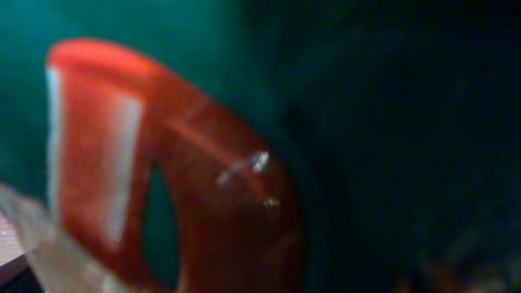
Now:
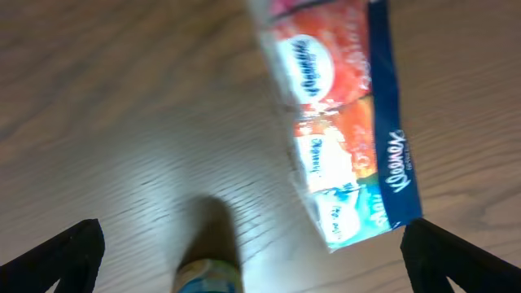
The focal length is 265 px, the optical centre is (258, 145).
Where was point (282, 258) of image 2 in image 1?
out of view
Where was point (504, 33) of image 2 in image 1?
out of view
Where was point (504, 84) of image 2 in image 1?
out of view
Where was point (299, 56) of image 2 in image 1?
out of view
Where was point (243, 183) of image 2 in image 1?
out of view
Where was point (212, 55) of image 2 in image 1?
out of view
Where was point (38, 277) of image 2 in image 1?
on the gripper
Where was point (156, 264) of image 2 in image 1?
out of view
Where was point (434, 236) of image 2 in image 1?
on the gripper
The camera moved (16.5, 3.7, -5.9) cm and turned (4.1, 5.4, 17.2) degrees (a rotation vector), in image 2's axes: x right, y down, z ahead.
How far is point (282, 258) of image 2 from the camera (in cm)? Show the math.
Match in image 1: out of view, so can't triangulate
Depth ≈ 25.9 cm
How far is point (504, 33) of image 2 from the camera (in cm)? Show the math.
Match in image 1: out of view, so can't triangulate
Depth ≈ 20.8 cm
